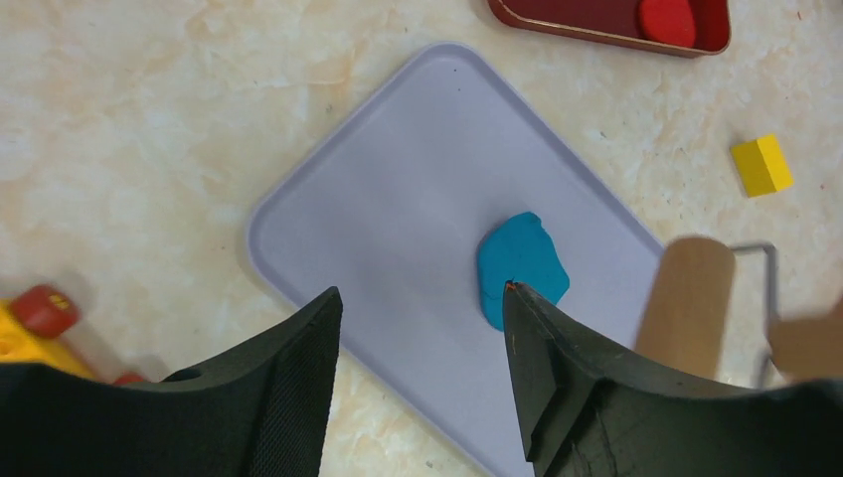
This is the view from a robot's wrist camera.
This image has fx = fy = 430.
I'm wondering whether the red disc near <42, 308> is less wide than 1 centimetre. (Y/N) N
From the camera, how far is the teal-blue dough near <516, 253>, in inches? Depth: 12 inches.
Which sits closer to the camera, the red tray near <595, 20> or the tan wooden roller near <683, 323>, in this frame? The tan wooden roller, by the look of it.
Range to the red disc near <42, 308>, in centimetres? That's 22 centimetres.
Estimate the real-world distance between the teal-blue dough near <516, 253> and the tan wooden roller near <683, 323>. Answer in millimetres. About 133 millimetres.
